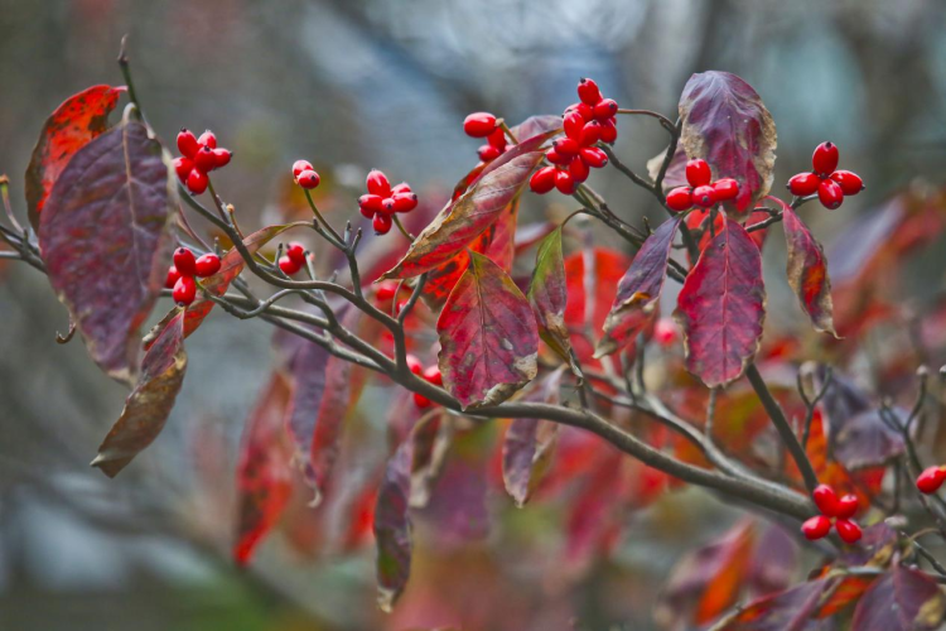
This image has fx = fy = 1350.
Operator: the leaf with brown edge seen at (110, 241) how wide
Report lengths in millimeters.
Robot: 38 millimeters
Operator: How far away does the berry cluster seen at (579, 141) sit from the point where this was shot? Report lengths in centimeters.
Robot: 48.0 centimeters
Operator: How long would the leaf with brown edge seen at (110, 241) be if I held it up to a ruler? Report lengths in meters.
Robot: 0.072 meters
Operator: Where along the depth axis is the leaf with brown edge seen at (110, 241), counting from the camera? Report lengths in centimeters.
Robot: 39.9 centimeters
